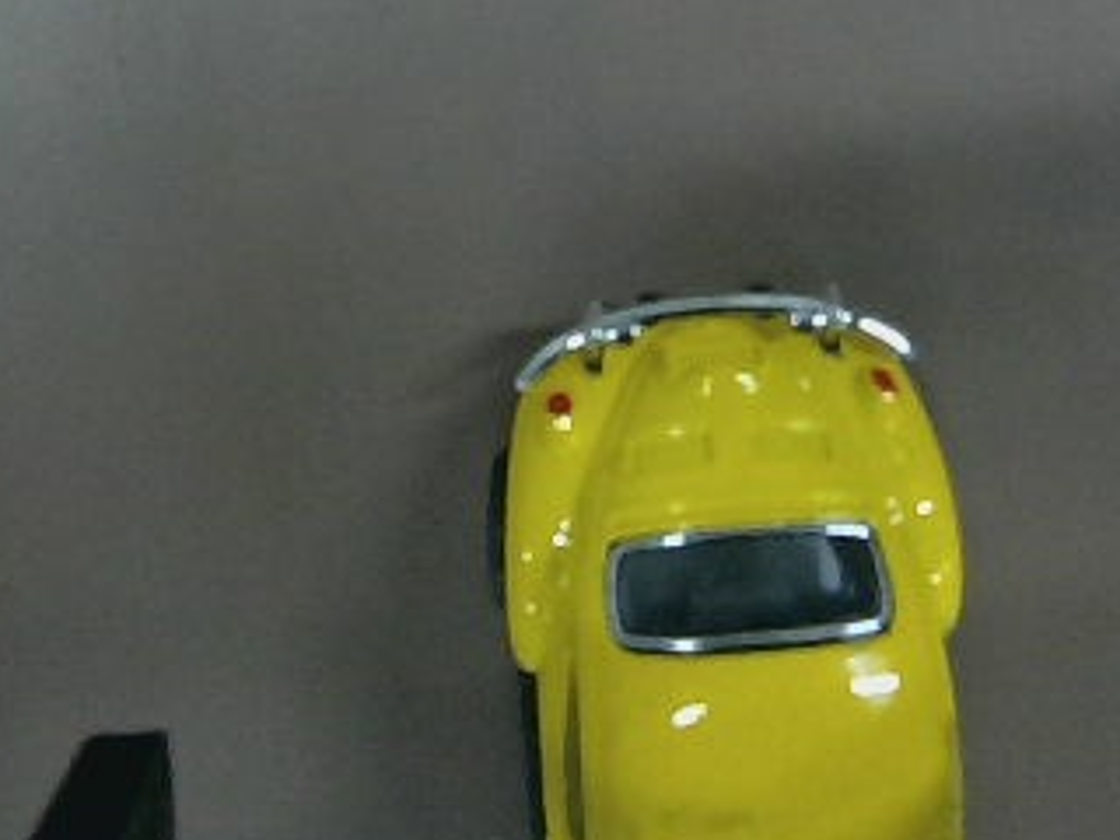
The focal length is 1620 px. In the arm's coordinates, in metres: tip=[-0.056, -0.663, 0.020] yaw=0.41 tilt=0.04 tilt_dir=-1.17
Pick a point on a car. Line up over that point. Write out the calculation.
Car: at (722, 495)
Where the gripper would land: (652, 775)
Offset right in the picture: about 0.006 m
Offset up in the picture: about 0.029 m
Picture right, in the arm's axes = (cos(yaw), sin(yaw)) = (cos(0.41), sin(0.41)) = (0.917, 0.399)
Picture up, in the arm's axes = (-sin(yaw), cos(yaw)) = (-0.399, 0.917)
Move = offset right * picture right + offset up * picture up = 0.006 * (0.917, 0.399) + 0.029 * (-0.399, 0.917) = (-0.006, 0.029) m
Goal = tip + move = (-0.056, -0.663) + (-0.006, 0.029) = (-0.062, -0.634) m
Distance to move = sqrt((-0.006)^2 + 0.029^2) = 0.030 m
Lined up before the move (within 0.02 m)? 0.030 >= 0.02, so no
